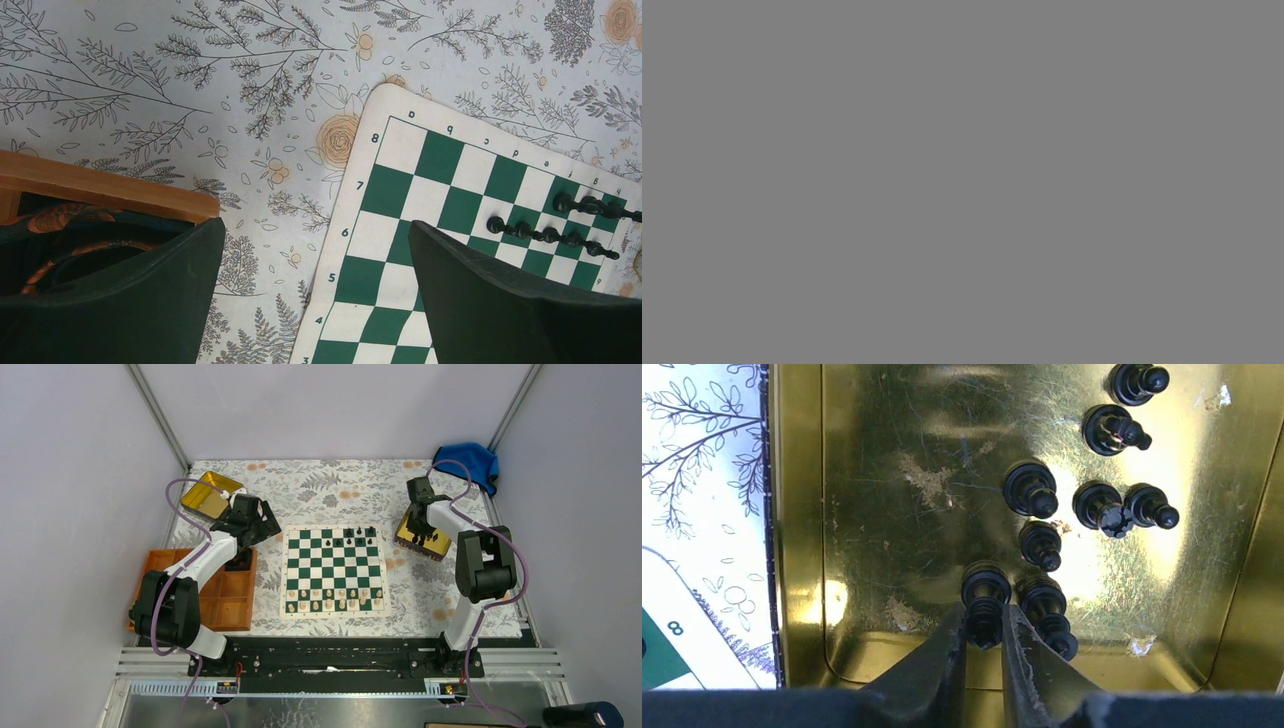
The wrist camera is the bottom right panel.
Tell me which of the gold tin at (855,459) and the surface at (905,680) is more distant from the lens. gold tin at (855,459)
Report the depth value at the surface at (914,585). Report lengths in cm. 18.1
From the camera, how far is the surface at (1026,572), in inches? 7.1
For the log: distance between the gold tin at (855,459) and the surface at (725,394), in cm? 5.0
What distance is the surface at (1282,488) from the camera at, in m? 0.161
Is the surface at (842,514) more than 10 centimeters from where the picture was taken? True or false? True.
